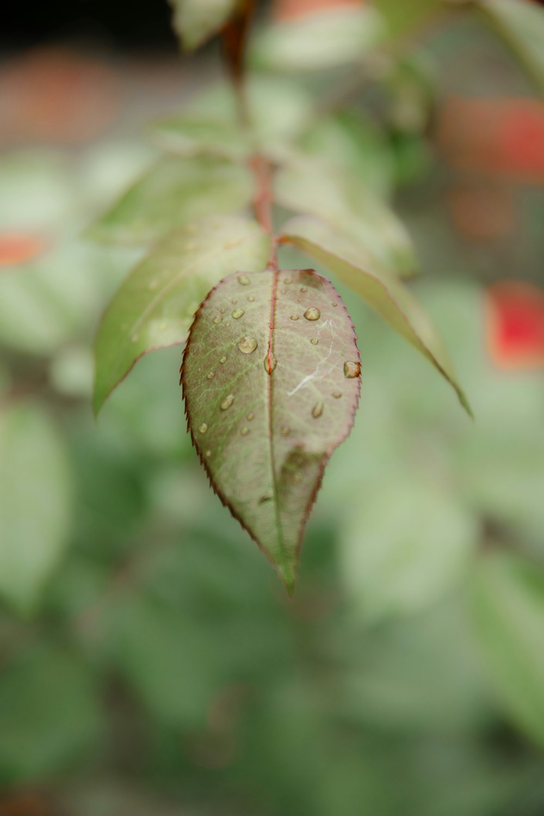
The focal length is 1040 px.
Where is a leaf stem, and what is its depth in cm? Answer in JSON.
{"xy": [264, 202], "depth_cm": 16.4}
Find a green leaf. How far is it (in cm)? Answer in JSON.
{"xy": [272, 406], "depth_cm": 12.1}
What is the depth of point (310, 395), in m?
0.122
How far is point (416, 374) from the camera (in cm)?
24.2
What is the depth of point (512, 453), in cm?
22.6
